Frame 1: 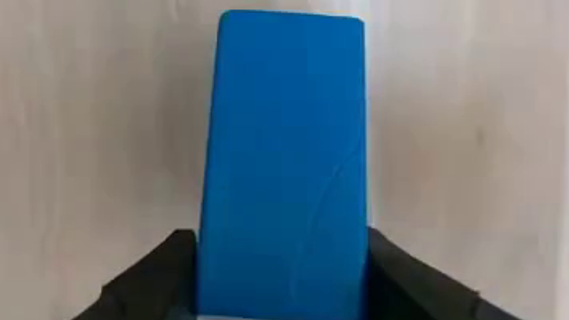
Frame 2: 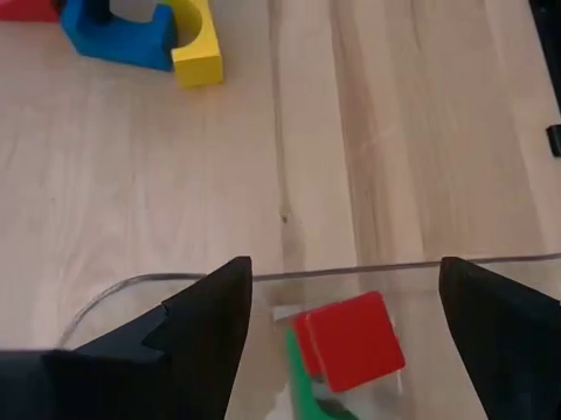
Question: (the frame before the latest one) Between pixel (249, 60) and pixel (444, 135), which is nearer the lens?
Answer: pixel (249, 60)

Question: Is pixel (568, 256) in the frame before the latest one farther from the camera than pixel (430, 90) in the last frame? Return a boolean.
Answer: false

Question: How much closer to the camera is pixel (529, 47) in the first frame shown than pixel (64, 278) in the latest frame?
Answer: 9.2 centimetres

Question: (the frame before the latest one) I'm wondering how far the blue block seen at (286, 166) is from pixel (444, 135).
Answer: 6.0 centimetres

